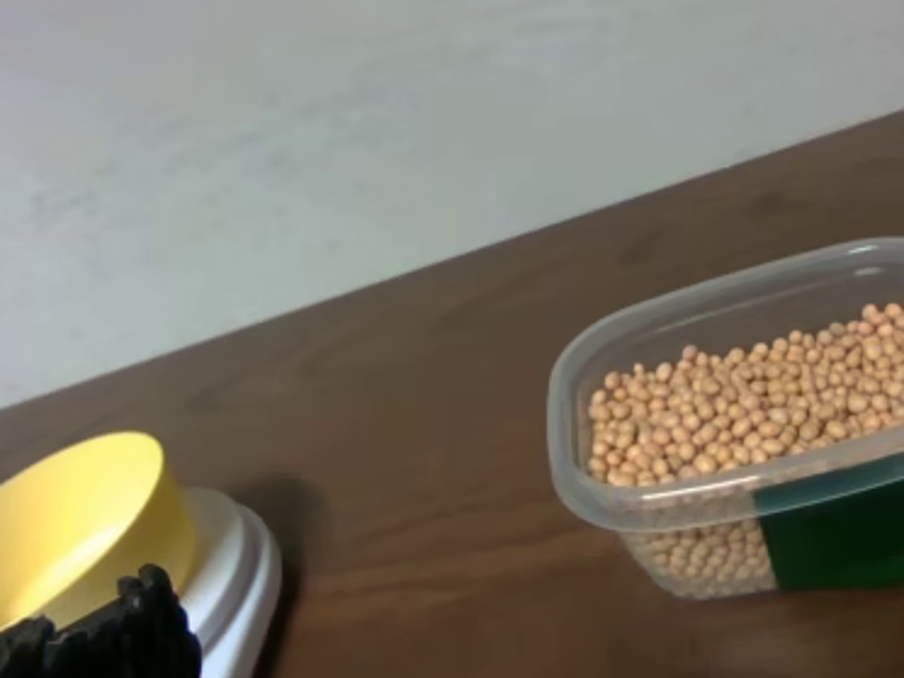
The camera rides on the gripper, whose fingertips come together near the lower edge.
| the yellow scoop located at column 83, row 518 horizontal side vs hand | left |
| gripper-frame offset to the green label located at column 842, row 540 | 8.7 centimeters to the right, then 8.3 centimeters down, then 13.4 centimeters forward |
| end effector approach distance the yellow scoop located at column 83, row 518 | 23.1 centimeters |
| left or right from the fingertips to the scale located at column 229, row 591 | left |
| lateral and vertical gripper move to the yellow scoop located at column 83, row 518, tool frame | 22.8 centimeters to the left, then 14.6 centimeters down |
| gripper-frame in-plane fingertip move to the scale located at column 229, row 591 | 14.4 centimeters to the left, then 15.3 centimeters down |
